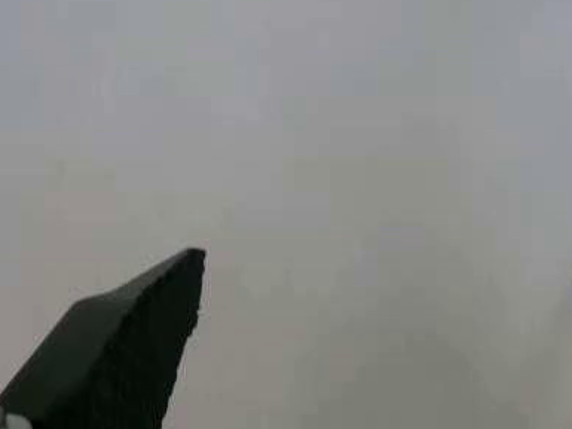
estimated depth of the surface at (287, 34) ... 42 centimeters
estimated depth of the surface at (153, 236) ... 48 centimeters
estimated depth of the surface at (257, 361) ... 48 centimeters
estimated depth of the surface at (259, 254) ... 46 centimeters
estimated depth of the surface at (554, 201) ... 39 centimeters
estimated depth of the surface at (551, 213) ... 39 centimeters
